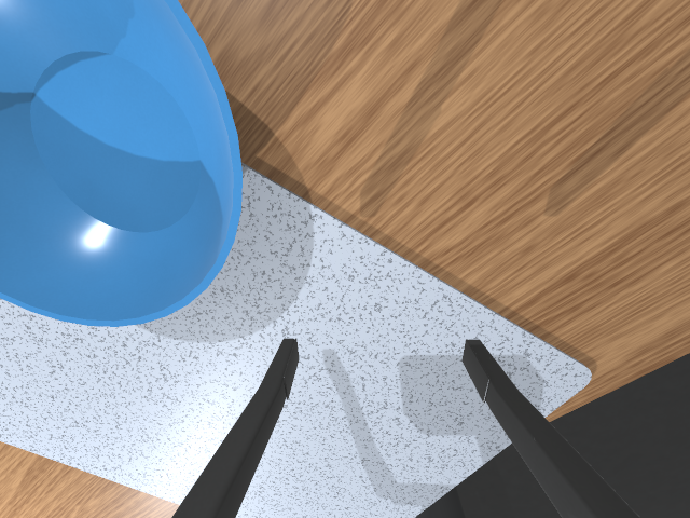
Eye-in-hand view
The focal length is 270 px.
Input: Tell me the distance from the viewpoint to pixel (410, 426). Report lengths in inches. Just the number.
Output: 7.0
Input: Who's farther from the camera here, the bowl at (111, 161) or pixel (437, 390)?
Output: pixel (437, 390)
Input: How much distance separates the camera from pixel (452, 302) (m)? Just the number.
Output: 0.141
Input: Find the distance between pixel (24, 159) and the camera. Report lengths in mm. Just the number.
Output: 115
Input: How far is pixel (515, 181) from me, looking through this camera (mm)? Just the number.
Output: 119
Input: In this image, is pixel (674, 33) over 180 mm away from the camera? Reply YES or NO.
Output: NO.
